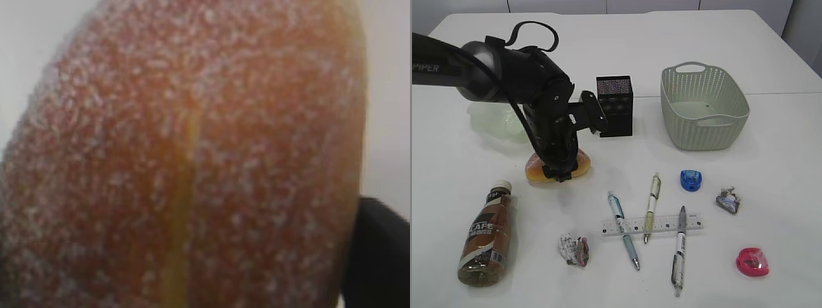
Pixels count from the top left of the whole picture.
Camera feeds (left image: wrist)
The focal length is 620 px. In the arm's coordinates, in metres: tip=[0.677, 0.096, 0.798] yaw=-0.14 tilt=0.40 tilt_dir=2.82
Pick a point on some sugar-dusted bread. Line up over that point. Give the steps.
Sugar-dusted bread: at (183, 178)
Going straight down, the gripper lands at: (171, 243)
Offset right in the image ≈ 0.011 m
Offset up in the image ≈ 0.027 m
Image right, in the arm's axes = (cos(yaw), sin(yaw)) = (cos(-0.14), sin(-0.14)) = (0.990, -0.140)
Image up, in the arm's axes = (-sin(yaw), cos(yaw)) = (0.140, 0.990)
Move = offset right * image right + offset up * image up = 0.011 * (0.990, -0.140) + 0.027 * (0.140, 0.990) = (0.015, 0.025) m
New position = tip + move = (0.677, 0.096) + (0.015, 0.025) = (0.692, 0.121) m
Length of the move = sqrt(0.015^2 + 0.025^2) = 0.029 m
Already lined up (within 0.02 m)? 0.029 >= 0.02, so no
